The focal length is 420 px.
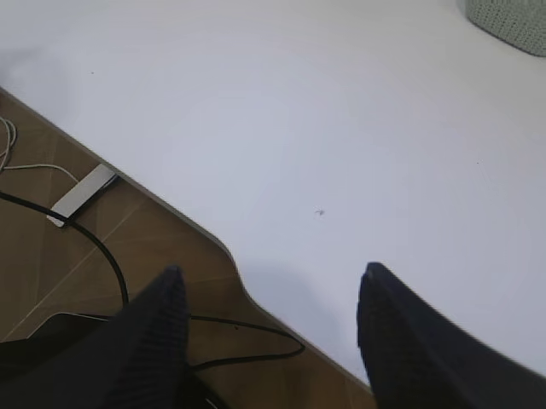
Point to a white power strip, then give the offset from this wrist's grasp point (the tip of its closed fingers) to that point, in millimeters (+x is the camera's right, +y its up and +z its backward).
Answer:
(80, 194), offset (-529, 7, -1029)

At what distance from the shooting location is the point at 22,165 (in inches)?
48.55

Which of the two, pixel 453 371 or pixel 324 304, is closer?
pixel 453 371

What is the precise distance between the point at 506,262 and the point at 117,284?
92.3cm

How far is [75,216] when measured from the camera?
113.5cm

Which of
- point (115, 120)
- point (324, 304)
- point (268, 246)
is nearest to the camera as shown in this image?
point (324, 304)

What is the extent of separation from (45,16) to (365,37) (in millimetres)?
375

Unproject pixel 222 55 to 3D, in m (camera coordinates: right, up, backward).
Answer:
(-0.058, 0.147, -0.465)

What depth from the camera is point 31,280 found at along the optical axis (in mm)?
1046

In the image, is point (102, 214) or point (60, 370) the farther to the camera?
point (102, 214)

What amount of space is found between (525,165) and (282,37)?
287 millimetres

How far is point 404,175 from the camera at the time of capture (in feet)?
1.272

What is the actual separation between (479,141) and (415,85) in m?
0.089

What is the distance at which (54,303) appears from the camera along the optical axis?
3.329ft

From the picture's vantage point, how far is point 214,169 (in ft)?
1.274

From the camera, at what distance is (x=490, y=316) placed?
323mm

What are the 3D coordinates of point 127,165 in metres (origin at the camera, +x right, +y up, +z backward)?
(-0.136, 0.021, -0.388)

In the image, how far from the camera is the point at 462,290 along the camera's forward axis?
333mm
